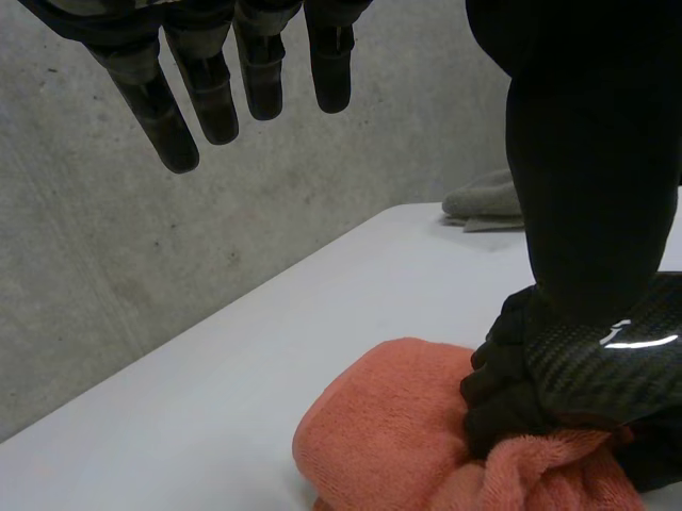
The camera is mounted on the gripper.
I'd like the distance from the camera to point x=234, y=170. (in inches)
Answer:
29.7 inches
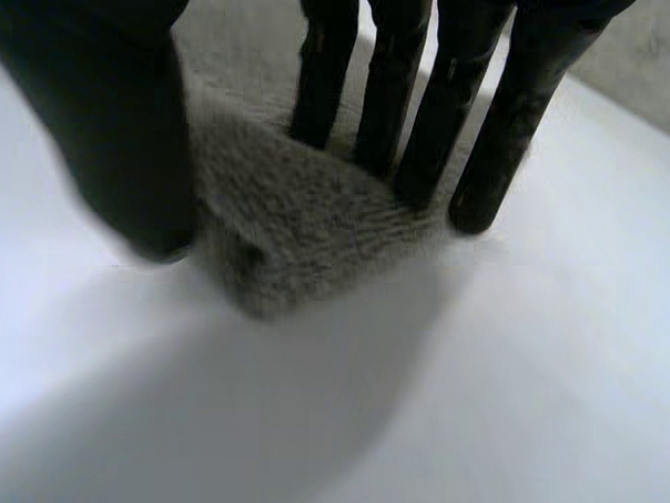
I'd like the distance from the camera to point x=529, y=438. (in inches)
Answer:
5.7 inches
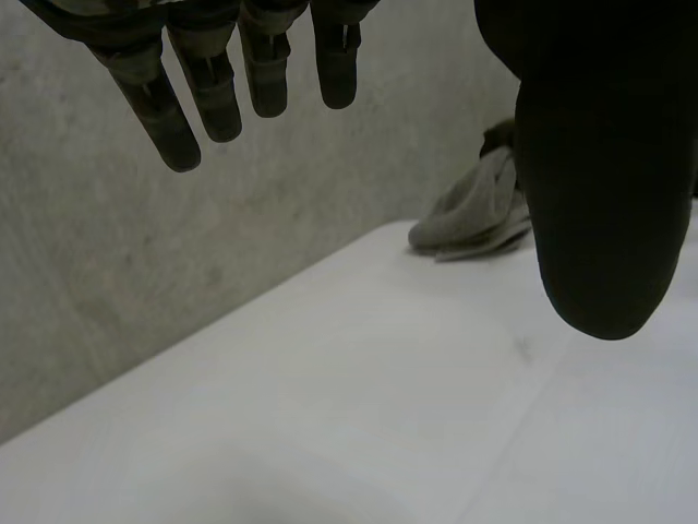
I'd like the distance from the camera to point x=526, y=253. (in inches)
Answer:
23.1 inches
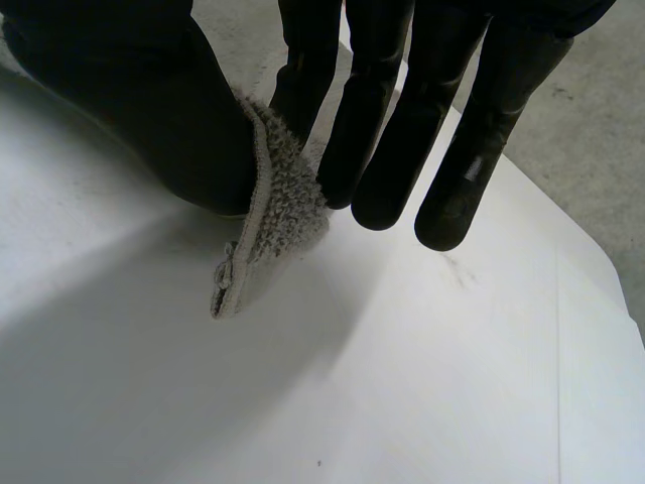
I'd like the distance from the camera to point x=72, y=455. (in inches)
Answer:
4.4 inches
